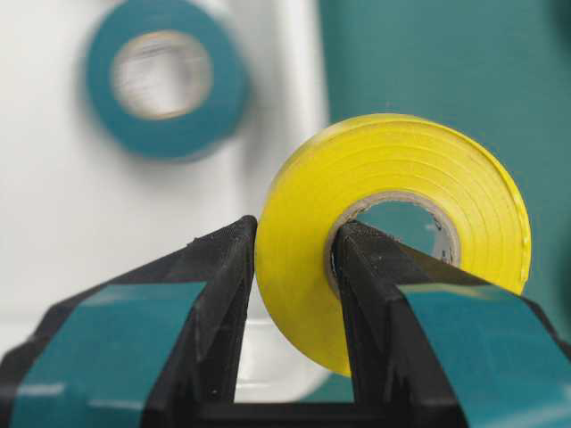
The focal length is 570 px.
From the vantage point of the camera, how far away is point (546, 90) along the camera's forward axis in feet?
0.784

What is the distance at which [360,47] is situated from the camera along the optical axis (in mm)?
249

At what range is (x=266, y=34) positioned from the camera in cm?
25.1

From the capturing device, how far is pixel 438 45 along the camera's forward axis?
0.245 meters

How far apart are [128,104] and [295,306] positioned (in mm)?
131

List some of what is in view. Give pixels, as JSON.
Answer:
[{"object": "yellow tape roll", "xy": [393, 232]}]

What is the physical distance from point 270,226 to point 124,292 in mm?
65

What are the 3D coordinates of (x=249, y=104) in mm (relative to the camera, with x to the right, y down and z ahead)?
(-12, -46, 250)

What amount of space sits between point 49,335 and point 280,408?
1.26 inches

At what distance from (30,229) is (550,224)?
22.9cm

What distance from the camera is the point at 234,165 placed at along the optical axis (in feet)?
0.828

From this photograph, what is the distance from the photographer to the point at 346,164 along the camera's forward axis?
5.67 inches

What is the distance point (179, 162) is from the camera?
255 mm

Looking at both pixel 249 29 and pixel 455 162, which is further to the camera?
pixel 249 29

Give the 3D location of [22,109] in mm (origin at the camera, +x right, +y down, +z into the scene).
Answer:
(-119, -47, 266)

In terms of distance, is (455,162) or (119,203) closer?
(455,162)

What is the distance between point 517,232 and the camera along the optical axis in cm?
14.6

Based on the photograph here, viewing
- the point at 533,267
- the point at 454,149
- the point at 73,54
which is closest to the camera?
the point at 454,149
